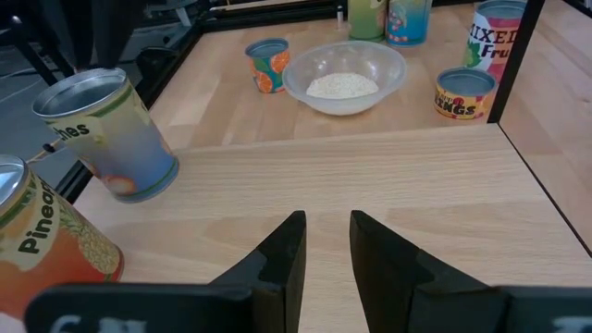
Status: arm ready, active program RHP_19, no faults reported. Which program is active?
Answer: RHP_19
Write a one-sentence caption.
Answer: A black gripper points over a wooden table with several labelled cans and a bowl around it.
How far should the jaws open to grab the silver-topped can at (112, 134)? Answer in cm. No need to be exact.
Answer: 6 cm, roughly.
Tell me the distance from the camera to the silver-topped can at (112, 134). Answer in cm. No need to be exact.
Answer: Maybe 21 cm.
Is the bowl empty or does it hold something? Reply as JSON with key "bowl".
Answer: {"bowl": "holds something"}
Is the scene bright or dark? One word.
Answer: Bright
